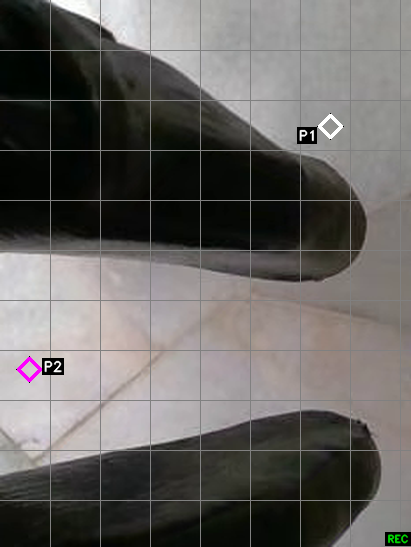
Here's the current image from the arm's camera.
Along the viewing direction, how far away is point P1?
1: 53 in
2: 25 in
2

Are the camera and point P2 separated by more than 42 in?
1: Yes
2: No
2

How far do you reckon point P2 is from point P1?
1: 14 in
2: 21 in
1

